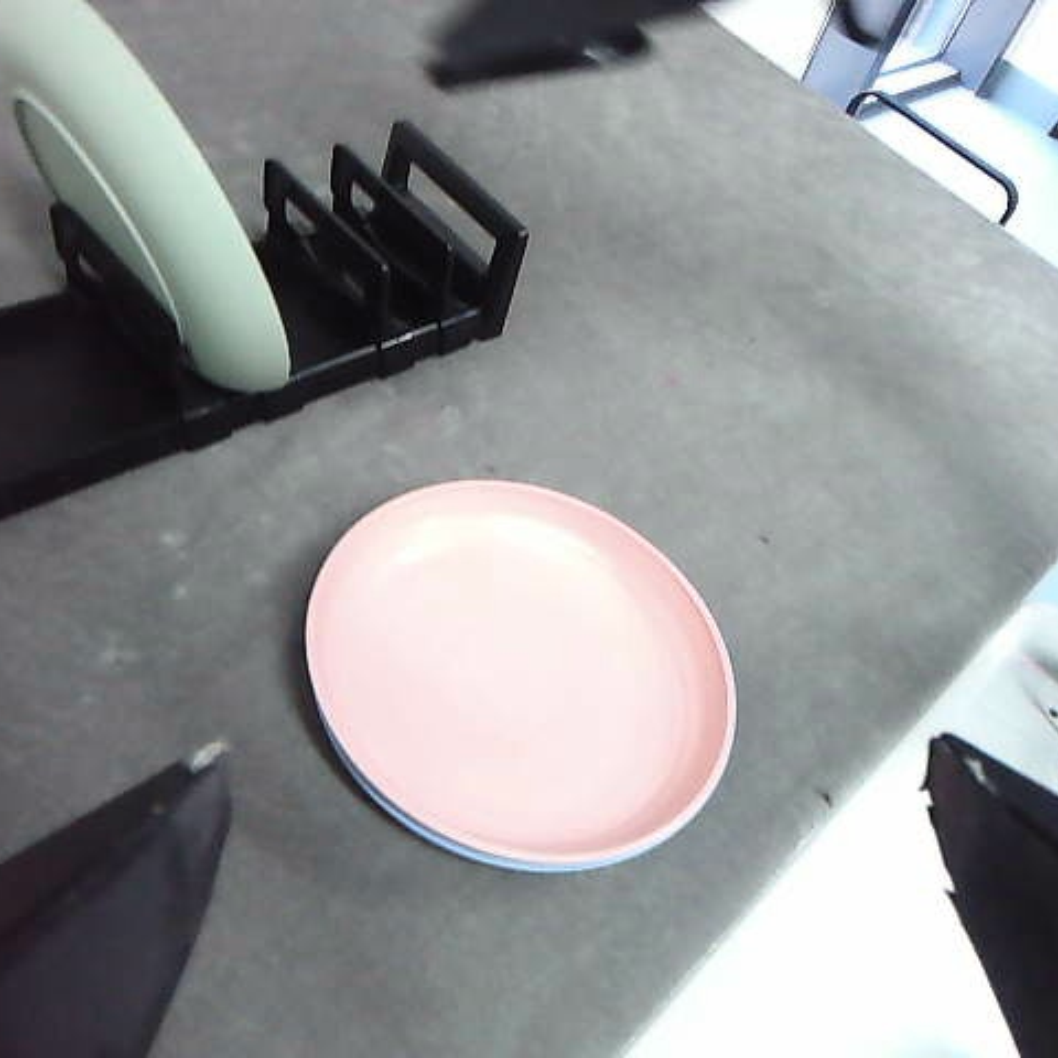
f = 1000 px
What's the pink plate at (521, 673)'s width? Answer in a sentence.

Width-wise, the pink plate at (521, 673) comes in at 7.8 in.

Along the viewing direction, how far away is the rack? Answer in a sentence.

The rack is at a depth of 18.5 in.

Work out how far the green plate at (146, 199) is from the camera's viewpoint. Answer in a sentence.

Judging by eye, the green plate at (146, 199) is 14.9 in from the camera.

